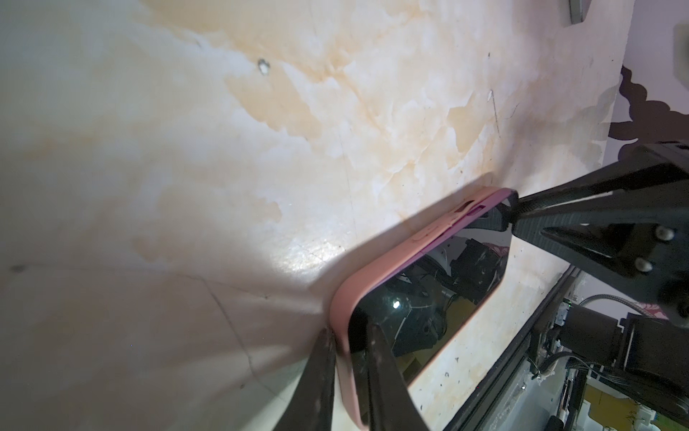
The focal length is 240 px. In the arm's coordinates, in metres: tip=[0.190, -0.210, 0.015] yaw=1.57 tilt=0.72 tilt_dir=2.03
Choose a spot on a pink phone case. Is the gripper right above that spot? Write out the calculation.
Pink phone case: pixel (367, 279)
Where the gripper would land: (346, 345)
Error right in the image ≈ 0.010 m
Error up in the image ≈ 0.022 m
Image right, in the arm's axes = (cos(yaw), sin(yaw)) = (cos(1.57), sin(1.57)) = (0.001, 1.000)
Image up, in the arm's axes = (-sin(yaw), cos(yaw)) = (-1.000, 0.001)
Move = error right × image right + error up × image up = 0.010 × (0.001, 1.000) + 0.022 × (-1.000, 0.001) = (-0.022, 0.010) m
New position = tip + move = (0.190, -0.210) + (-0.022, 0.010) = (0.168, -0.200) m
Length of the move = √((-0.022)² + 0.010²) = 0.024 m
Lined up (within 0.02 m)? 0.024 ≥ 0.02, so no
